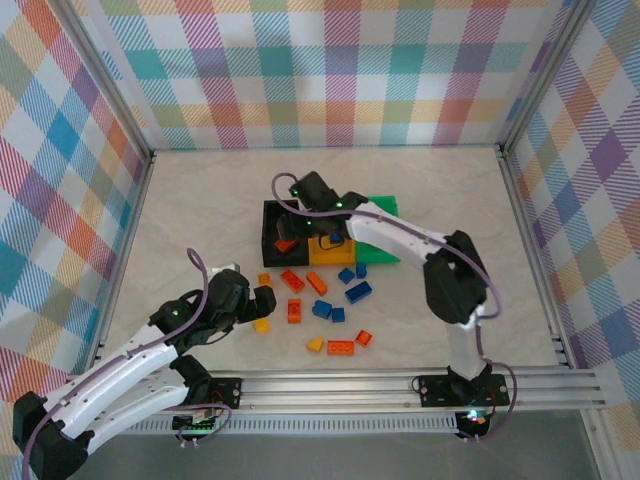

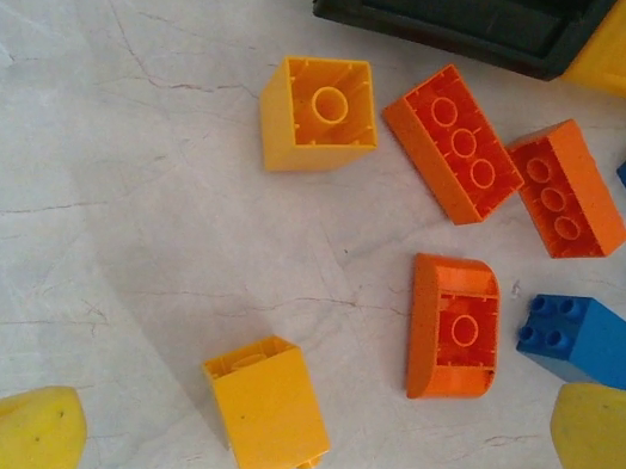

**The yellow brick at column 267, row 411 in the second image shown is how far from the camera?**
approx. 154mm

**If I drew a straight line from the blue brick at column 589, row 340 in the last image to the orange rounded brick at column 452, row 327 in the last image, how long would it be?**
approx. 67mm

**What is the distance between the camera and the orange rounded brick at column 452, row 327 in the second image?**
approx. 194mm

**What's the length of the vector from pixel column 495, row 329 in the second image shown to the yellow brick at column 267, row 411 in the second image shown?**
approx. 105mm

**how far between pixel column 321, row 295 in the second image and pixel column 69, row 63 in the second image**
approx. 132mm

